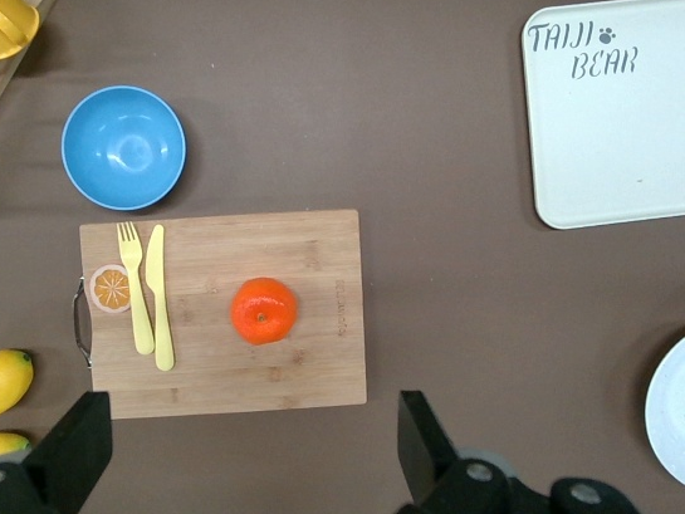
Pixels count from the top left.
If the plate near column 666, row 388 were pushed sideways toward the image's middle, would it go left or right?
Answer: left
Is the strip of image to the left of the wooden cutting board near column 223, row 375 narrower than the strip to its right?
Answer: yes
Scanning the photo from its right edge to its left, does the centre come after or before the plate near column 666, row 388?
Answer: after
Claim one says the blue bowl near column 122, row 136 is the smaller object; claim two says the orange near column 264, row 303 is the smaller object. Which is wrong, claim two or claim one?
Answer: claim one
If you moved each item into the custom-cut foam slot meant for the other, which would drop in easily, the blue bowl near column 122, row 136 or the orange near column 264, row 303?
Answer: the orange
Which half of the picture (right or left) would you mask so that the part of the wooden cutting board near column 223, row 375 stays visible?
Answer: right
